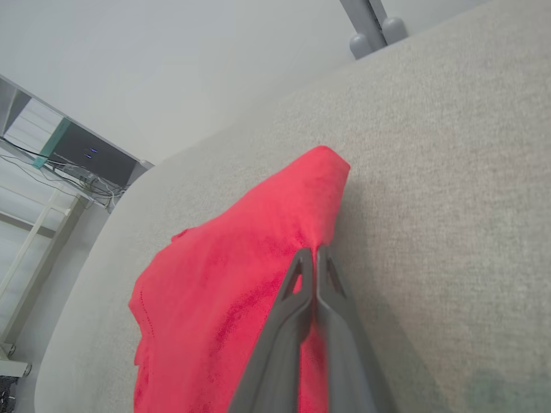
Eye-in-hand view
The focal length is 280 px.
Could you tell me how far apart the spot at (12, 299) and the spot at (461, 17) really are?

320.7 cm

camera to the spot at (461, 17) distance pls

22.3 cm

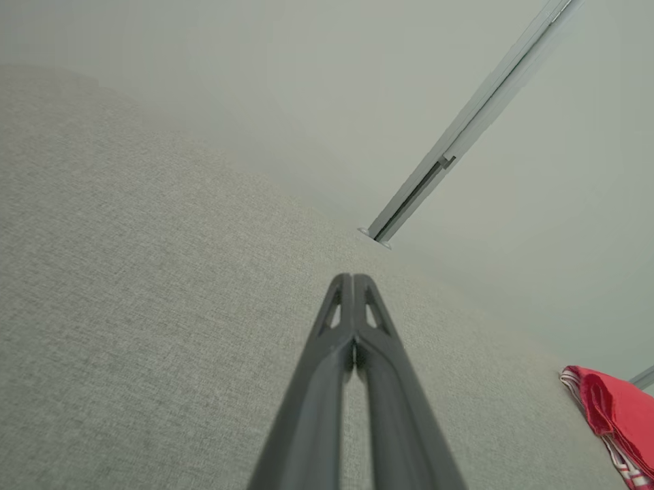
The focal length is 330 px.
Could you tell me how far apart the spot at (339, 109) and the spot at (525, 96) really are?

39.0 cm

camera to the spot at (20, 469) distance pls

13.3 cm

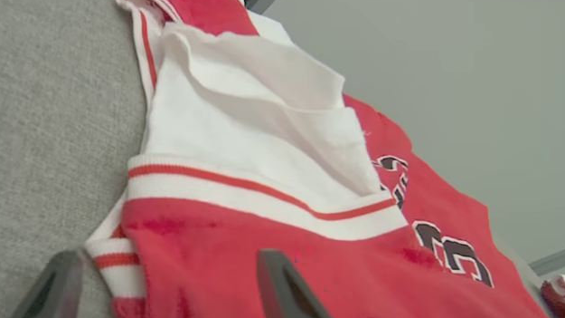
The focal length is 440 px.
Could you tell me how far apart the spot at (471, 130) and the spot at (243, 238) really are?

83.8 cm

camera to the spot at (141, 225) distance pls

12.1 cm

